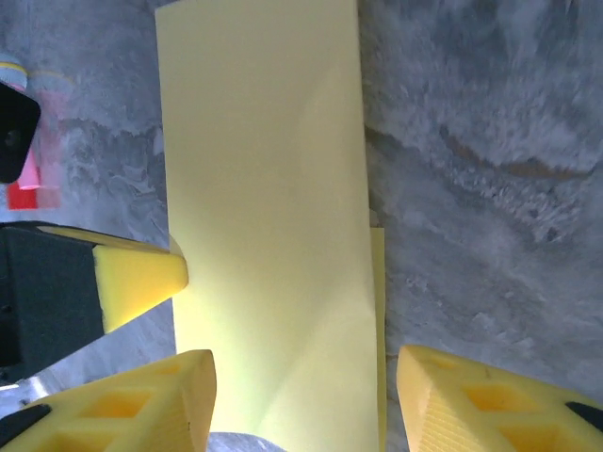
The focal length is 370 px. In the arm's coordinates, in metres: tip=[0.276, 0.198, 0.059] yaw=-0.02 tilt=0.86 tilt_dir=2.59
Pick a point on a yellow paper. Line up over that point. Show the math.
Yellow paper: pixel (262, 99)
Spot straight below the gripper: (402, 323)
Offset right in the picture ≈ -0.053 m
Offset up in the picture ≈ 0.084 m
Picture right, in the arm's axes = (cos(yaw), sin(yaw)) = (cos(-0.02), sin(-0.02)) = (1.000, -0.020)
Picture up, in the arm's axes = (-sin(yaw), cos(yaw)) = (0.020, 1.000)
Move = offset right * picture right + offset up * picture up = -0.053 * (1.000, -0.020) + 0.084 * (0.020, 1.000) = (-0.051, 0.085) m
Target = tip + move = (0.276, 0.198) + (-0.051, 0.085) = (0.225, 0.283) m
Distance to move = sqrt((-0.051)^2 + 0.085^2) = 0.099 m
Lined up before the move (within 0.02 m)? 0.099 >= 0.02, so no
